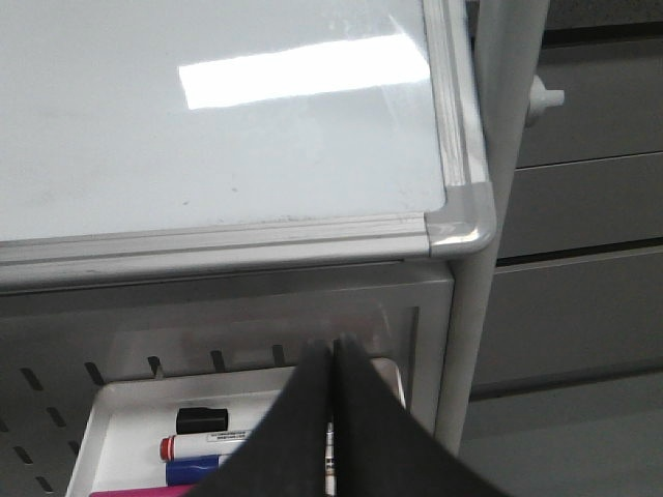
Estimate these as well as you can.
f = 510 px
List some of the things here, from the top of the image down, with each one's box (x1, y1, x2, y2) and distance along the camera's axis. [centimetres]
whiteboard: [0, 0, 444, 240]; 22.9 cm
white plastic tray: [66, 358, 403, 497]; 32.8 cm
whiteboard marker: [175, 407, 229, 435]; 32.7 cm
whiteboard marker: [160, 430, 251, 461]; 31.3 cm
whiteboard marker: [165, 456, 229, 487]; 30.0 cm

